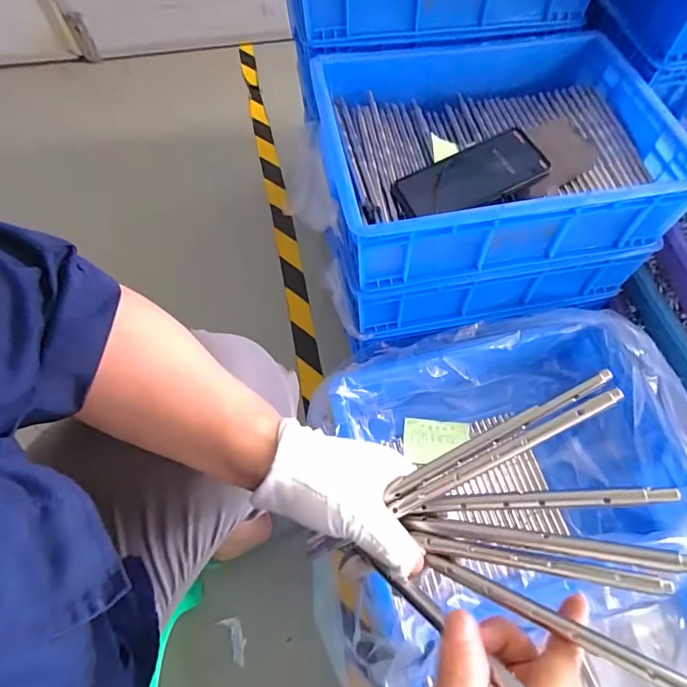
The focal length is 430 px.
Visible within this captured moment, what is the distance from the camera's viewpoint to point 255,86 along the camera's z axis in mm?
1284

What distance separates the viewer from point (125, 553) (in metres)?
0.344

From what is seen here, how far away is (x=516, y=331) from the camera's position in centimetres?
57.0

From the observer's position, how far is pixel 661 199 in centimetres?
44.6

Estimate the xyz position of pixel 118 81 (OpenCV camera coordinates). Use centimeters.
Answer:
(-69.0, -81.4, 139.4)

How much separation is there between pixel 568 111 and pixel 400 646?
2.227 ft

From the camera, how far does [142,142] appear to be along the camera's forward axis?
1403 millimetres

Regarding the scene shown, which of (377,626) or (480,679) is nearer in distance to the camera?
(480,679)

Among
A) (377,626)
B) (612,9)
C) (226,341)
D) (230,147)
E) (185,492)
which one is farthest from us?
(230,147)

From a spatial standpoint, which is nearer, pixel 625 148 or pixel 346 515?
pixel 346 515

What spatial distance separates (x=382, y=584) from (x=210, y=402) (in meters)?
0.320

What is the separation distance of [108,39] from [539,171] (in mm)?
1375

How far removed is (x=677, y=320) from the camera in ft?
2.070

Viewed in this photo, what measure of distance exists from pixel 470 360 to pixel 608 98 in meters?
0.394

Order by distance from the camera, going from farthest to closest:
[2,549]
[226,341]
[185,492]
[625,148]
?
[625,148] > [226,341] > [185,492] > [2,549]

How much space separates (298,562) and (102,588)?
1.586 feet

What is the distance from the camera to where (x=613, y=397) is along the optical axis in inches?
8.52

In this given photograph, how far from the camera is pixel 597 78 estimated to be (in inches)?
21.84

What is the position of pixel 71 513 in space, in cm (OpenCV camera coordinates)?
(-14.0, 8.8, 23.6)

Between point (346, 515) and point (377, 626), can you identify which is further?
point (377, 626)

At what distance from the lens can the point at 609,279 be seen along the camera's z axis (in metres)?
0.588

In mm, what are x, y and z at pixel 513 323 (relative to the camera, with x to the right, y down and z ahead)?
(242, -28, 587)

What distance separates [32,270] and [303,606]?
0.582m
